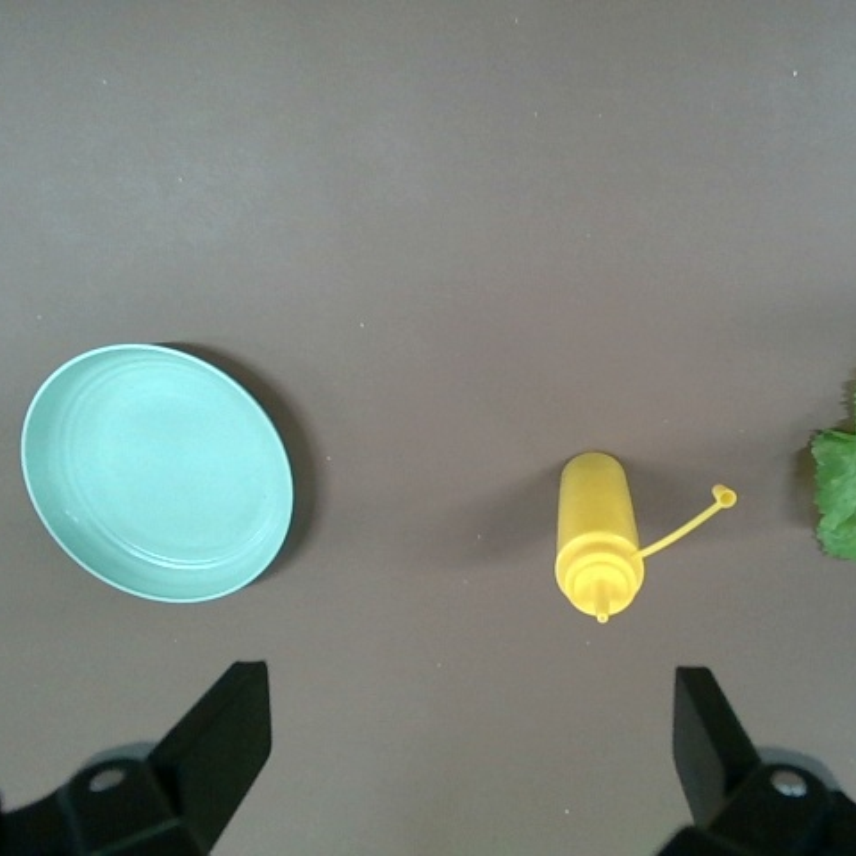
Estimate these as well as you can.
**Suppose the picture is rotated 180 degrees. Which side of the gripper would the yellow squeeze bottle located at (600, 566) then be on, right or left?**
left

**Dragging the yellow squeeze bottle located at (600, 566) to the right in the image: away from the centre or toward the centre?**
away from the centre

